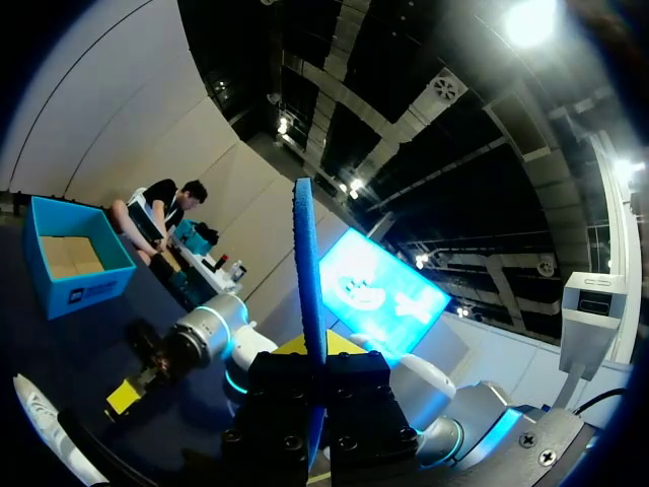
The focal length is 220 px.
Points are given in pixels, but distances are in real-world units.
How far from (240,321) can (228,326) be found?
49 mm

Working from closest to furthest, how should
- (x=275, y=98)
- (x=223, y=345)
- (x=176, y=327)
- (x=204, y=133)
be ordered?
(x=176, y=327)
(x=223, y=345)
(x=204, y=133)
(x=275, y=98)

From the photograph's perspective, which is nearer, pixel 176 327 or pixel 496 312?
pixel 176 327

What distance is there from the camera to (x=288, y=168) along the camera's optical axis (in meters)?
6.82

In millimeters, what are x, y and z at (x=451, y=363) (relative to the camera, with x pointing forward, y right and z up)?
(1962, 1549, -1380)

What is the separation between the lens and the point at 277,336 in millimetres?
1998

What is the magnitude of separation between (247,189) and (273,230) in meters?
0.61

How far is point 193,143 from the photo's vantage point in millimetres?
1934

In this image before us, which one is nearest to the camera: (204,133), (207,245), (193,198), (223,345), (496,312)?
(223,345)

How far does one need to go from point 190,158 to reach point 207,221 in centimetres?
80.9

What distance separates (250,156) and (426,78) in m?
2.90

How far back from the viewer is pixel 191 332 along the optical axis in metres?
0.29

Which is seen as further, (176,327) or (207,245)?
(207,245)

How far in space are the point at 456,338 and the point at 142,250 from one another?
3.16m

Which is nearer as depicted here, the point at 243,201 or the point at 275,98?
the point at 243,201

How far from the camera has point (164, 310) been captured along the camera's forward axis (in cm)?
67.3

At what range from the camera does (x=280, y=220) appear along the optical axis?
2221mm

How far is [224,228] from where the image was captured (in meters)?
2.20

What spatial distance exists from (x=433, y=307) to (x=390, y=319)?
1.038 feet

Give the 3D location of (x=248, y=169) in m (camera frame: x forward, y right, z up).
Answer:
(2.344, -0.883, 0.943)

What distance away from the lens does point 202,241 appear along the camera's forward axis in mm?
1603

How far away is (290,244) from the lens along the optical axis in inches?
85.24

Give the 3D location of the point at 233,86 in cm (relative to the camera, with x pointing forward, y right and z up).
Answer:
(438.9, -251.2, 457.5)
